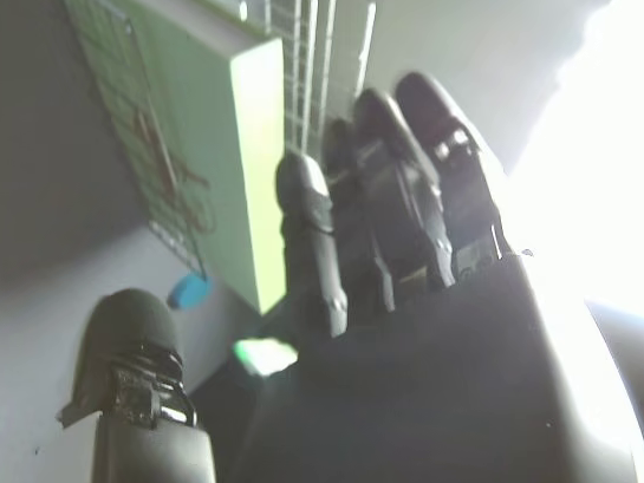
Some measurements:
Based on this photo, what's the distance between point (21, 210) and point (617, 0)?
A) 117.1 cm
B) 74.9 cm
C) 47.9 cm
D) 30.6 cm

C)

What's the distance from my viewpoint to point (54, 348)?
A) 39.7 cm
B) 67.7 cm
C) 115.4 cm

A)

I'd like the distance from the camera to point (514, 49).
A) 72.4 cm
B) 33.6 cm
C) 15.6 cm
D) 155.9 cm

B)

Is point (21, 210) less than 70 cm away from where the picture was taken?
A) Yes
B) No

A)

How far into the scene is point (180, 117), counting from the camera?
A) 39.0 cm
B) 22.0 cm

B)

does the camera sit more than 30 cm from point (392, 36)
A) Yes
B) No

A)

